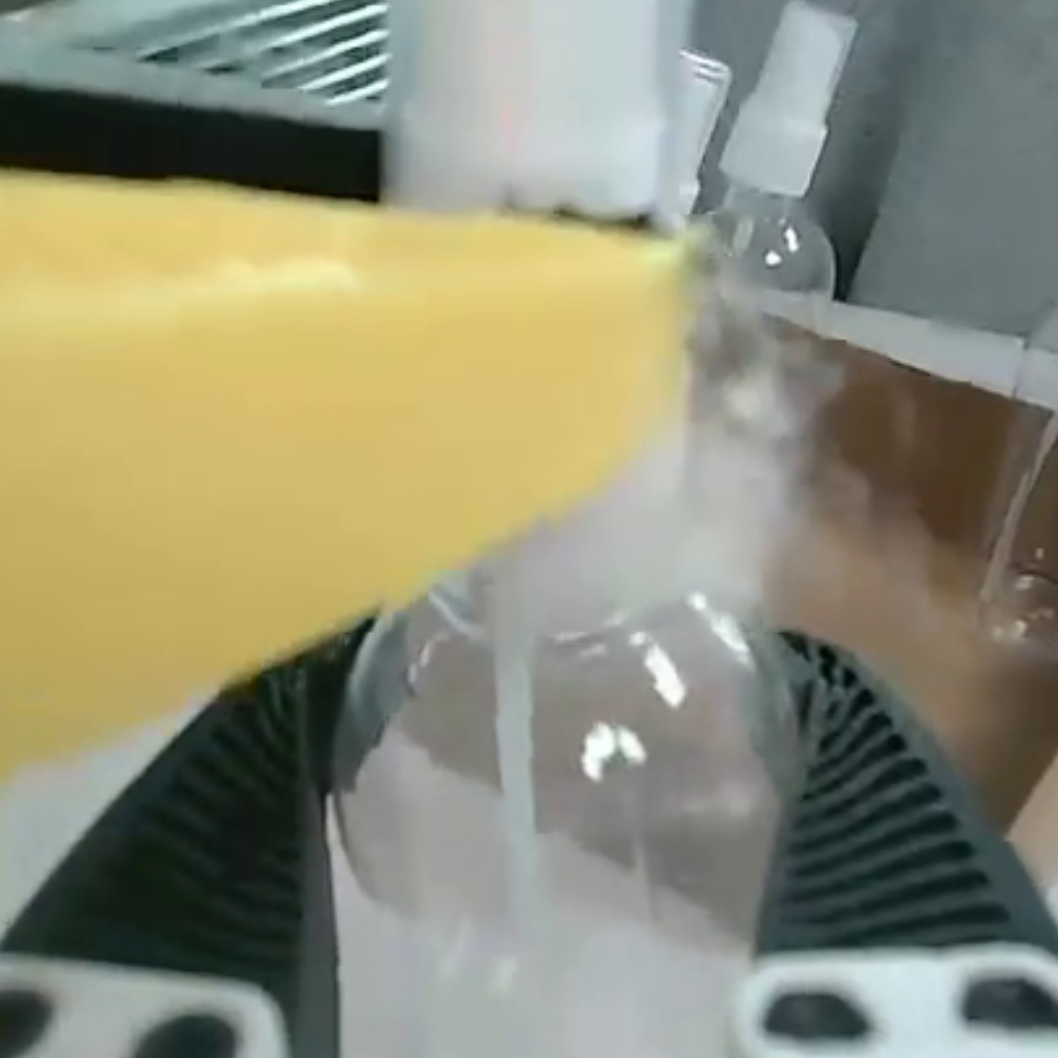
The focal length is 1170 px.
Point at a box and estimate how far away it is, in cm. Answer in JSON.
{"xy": [876, 570], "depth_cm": 36.5}
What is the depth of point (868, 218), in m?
0.503
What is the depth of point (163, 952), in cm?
8.0
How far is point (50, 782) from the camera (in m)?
0.284
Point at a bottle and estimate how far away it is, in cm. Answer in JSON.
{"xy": [771, 244], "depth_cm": 32.7}
